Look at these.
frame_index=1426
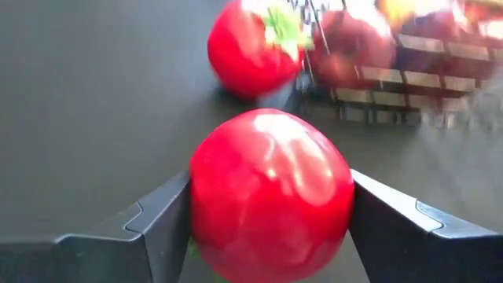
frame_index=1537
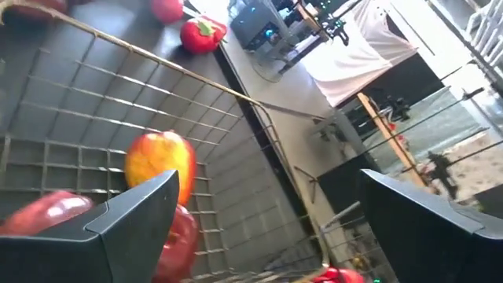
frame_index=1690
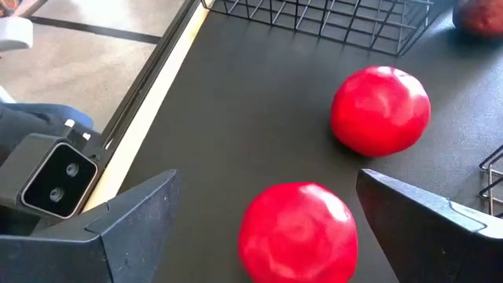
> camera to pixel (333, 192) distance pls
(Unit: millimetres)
202 millimetres
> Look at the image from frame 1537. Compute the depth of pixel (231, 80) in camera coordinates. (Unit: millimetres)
627 millimetres
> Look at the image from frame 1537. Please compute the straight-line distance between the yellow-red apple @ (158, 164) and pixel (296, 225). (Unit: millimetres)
341 millimetres
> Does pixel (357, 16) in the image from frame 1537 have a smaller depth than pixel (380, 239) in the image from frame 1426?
no
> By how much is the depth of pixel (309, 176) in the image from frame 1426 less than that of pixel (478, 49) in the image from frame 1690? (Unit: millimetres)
206 millimetres
